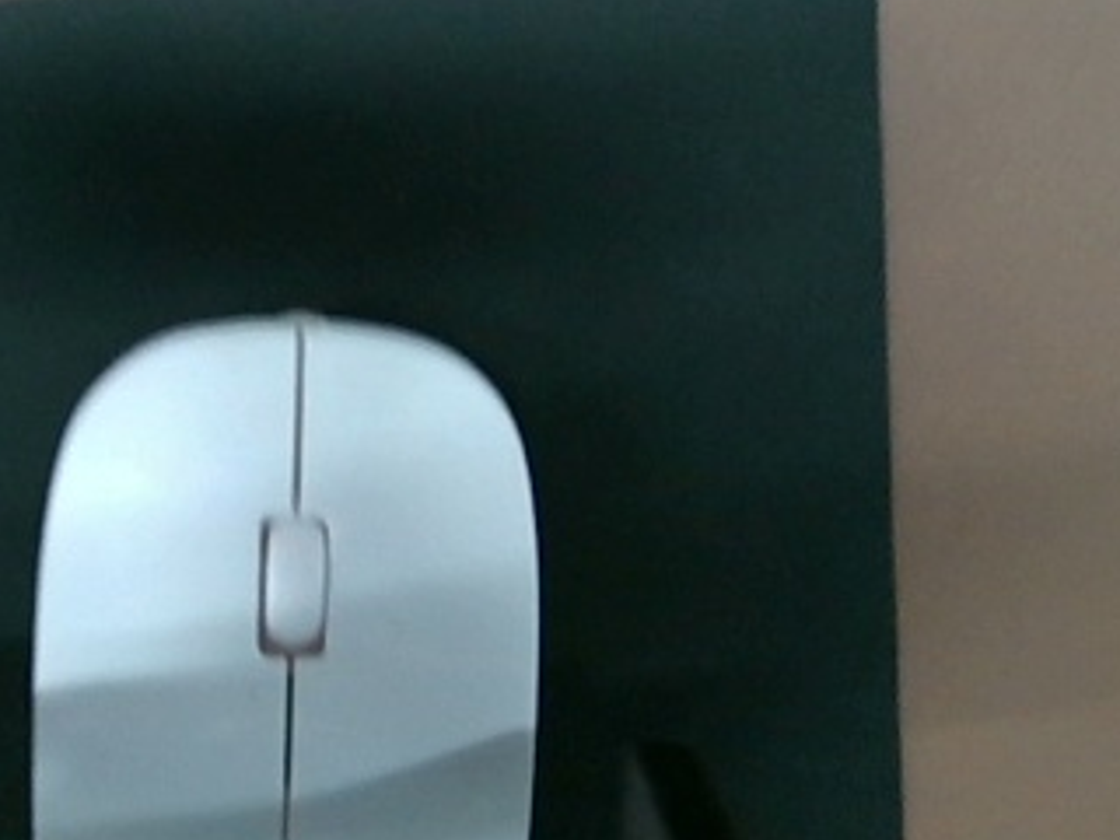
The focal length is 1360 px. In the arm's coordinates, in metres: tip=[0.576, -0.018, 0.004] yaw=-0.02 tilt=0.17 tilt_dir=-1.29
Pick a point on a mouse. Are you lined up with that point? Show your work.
Mouse: pixel (281, 635)
Going straight down, the gripper lands at: (282, 787)
Error right in the picture ≈ 0.001 m
Error up in the picture ≈ 0.022 m
Picture right, in the arm's axes = (cos(yaw), sin(yaw)) = (cos(-0.02), sin(-0.02)) = (1.000, -0.020)
Picture up, in the arm's axes = (-sin(yaw), cos(yaw)) = (0.020, 1.000)
Move = error right × picture right + error up × picture up = 0.001 × (1.000, -0.020) + 0.022 × (0.020, 1.000) = (0.001, 0.022) m
Goal = tip + move = (0.576, -0.018) + (0.001, 0.022) = (0.577, 0.004) m
Distance to move = √(0.001² + 0.022²) = 0.022 m
Lined up (within 0.02 m)? 0.022 ≥ 0.02, so no
